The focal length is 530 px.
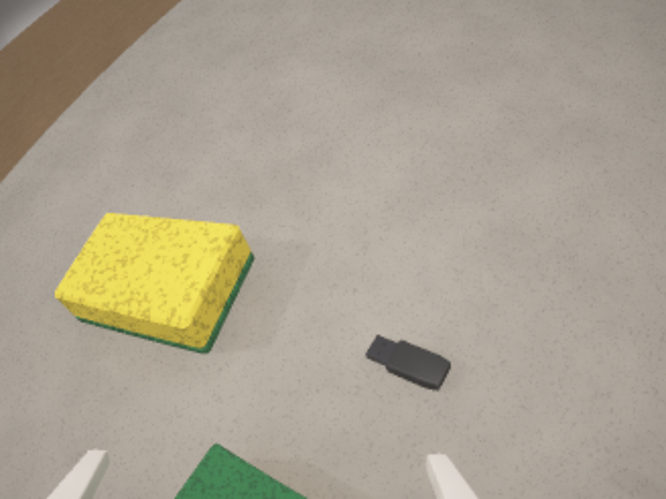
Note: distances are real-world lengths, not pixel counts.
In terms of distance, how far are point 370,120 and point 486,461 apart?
246mm

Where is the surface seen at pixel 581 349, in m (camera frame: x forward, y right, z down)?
(0.228, 0.117, 0.046)

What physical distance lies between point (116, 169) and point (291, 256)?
196 millimetres

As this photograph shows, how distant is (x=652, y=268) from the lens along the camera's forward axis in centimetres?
24.4

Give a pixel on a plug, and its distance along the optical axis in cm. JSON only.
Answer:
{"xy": [409, 362], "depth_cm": 23.7}

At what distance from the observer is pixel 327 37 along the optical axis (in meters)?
0.465

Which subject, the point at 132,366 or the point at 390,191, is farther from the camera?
the point at 390,191

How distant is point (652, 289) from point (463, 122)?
169 mm

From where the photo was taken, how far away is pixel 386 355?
0.244 m

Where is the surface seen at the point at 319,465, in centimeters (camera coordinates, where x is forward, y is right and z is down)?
(22.2, -0.5, 9.6)

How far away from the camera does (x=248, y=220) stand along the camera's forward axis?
33.1cm

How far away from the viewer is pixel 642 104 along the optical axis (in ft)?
1.061

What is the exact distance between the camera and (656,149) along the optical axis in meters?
0.295

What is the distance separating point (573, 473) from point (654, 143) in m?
0.222

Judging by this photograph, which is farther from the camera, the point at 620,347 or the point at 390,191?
the point at 390,191

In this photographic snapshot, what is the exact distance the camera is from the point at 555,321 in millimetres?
241

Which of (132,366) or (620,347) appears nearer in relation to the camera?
(620,347)

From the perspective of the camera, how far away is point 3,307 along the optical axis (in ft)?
1.098
